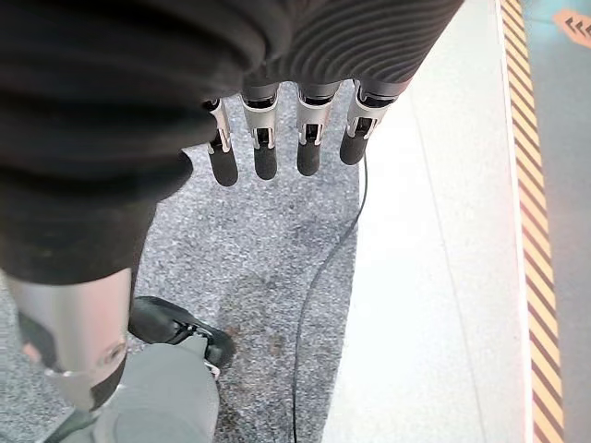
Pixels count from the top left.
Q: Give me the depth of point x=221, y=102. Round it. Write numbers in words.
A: five inches
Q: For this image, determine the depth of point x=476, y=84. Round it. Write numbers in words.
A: thirty-four inches
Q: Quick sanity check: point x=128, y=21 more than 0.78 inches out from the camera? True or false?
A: true
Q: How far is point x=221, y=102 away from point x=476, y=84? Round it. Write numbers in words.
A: forty inches
